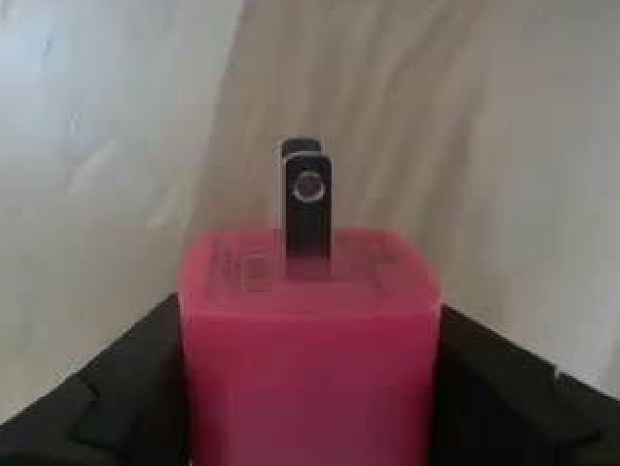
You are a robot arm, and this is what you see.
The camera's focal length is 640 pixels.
For this image, determine the depth of the pink plug block at x=304, y=372. Report lengths in cm. Don't use digits.

Eight centimetres

Range to the metal prong at x=302, y=206? Report lengths in cm. Don't use digits.

Nine centimetres

Give me the direct distance from the pink plug block at x=304, y=372 to pixel x=474, y=392. Report lengths in cm. Don't use digits.

Two centimetres

Who's farther from the camera here, pixel x=513, y=357 or pixel x=69, y=341?

Pixel x=69, y=341

What's the as-the-crow-flies distance from the metal prong at x=302, y=206 to pixel x=69, y=341? Report lengths in cm. Don't use digits.

Six centimetres

